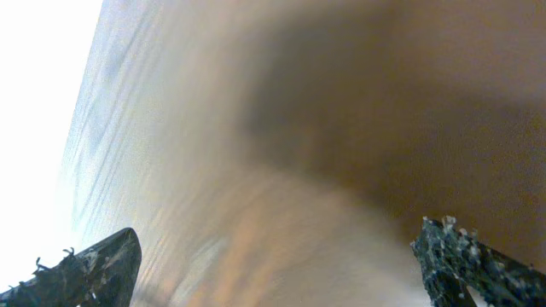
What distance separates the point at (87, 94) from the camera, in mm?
346 millimeters.

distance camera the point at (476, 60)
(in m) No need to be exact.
0.10 meters.

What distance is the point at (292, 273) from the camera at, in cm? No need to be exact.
15 centimeters.

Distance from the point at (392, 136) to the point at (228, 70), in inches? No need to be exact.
4 inches.

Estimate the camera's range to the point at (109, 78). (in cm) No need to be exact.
30 centimeters.

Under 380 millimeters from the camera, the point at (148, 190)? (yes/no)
Yes.

